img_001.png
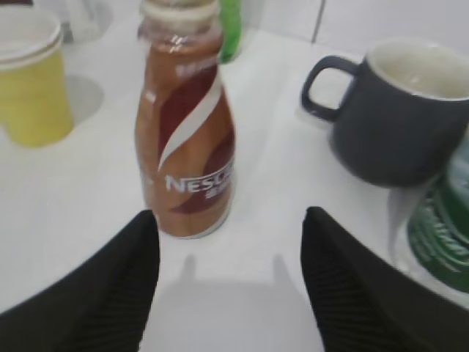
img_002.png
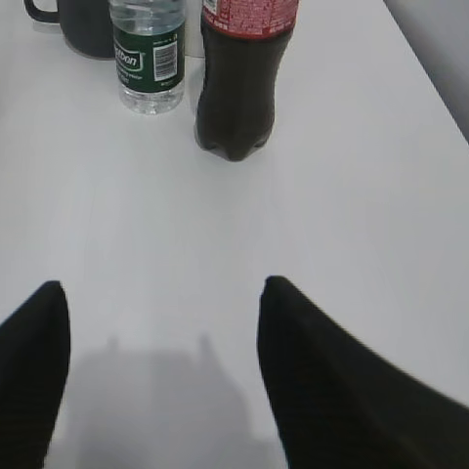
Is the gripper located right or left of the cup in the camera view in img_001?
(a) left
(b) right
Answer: (a) left
